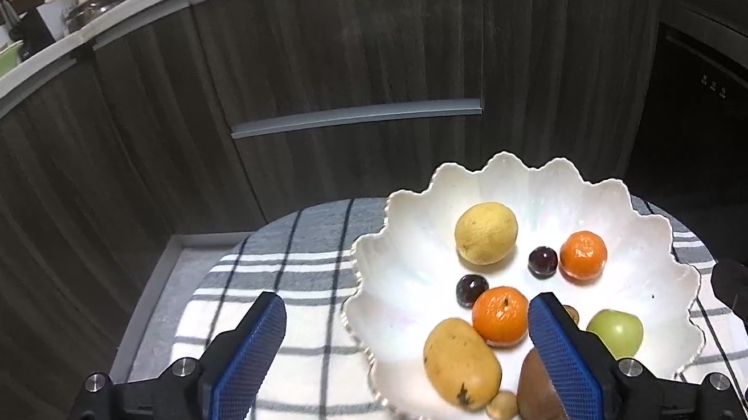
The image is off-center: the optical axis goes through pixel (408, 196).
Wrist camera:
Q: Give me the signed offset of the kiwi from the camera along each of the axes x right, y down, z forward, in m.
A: (0.082, 0.121, 0.187)
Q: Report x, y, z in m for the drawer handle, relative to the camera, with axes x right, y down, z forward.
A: (-0.110, -0.188, 0.746)
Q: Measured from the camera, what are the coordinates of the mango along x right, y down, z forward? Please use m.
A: (0.038, 0.108, 0.216)
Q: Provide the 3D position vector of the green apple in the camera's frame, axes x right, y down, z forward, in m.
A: (0.154, 0.093, 0.209)
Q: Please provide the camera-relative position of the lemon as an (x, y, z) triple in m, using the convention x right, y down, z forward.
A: (0.067, 0.026, 0.290)
